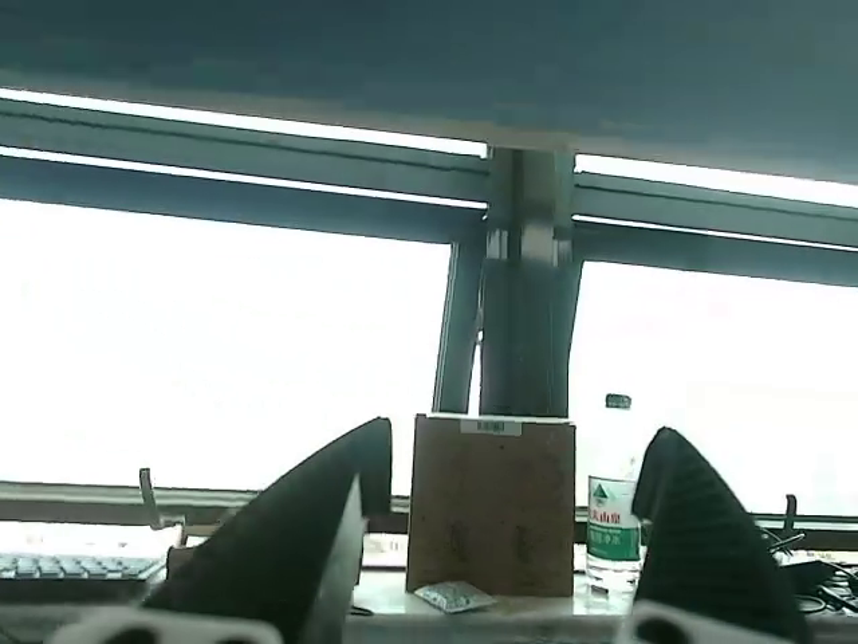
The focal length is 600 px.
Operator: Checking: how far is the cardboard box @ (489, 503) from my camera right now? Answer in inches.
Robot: The cardboard box @ (489, 503) sits about 24.9 in away.
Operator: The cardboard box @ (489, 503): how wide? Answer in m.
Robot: That'd be about 0.172 m.
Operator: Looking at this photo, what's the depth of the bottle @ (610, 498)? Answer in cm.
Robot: 67.4 cm, roughly.
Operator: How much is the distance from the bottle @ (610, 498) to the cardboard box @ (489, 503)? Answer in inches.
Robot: About 5.7 in apart.
